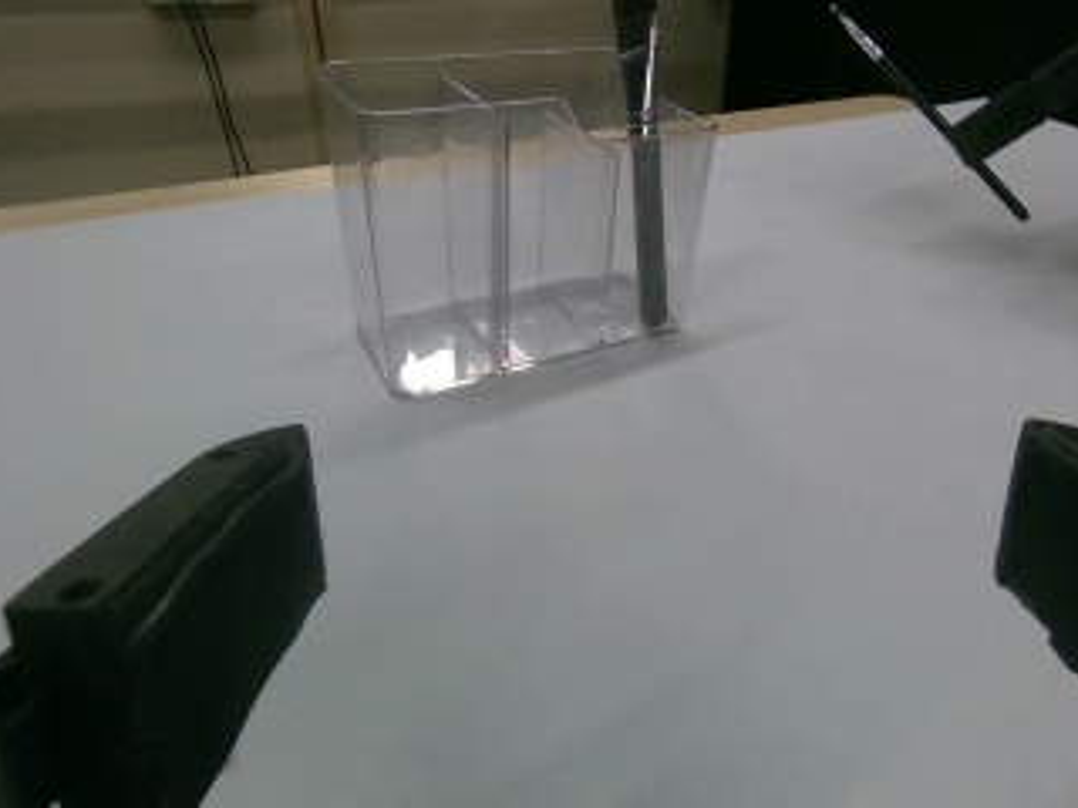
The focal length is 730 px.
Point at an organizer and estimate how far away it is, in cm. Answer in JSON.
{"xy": [490, 156], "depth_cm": 22.4}
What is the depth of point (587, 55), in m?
0.282
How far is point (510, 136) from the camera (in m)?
0.223
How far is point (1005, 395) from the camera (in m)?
0.291
